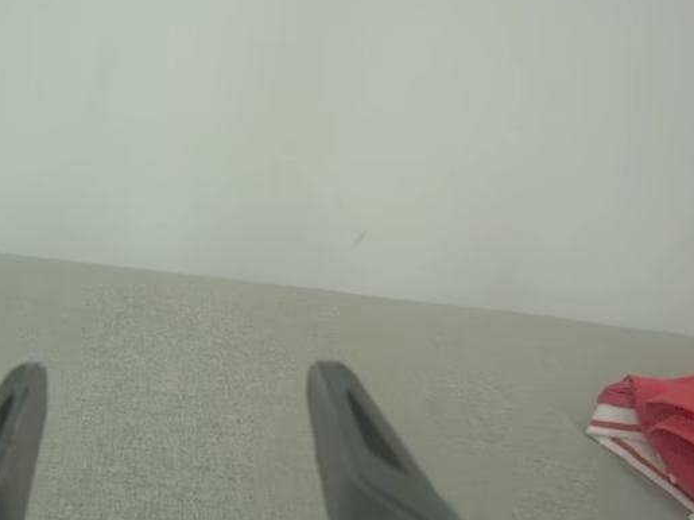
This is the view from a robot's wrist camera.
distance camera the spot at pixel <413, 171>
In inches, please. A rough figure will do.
Looks like 28 inches.
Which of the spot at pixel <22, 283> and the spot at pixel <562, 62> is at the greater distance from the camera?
That would be the spot at pixel <562, 62>.
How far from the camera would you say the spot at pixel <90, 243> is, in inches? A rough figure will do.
25 inches or so.
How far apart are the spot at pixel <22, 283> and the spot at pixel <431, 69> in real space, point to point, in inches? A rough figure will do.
My estimate is 17 inches.
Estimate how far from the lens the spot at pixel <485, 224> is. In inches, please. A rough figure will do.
The depth is 30 inches.
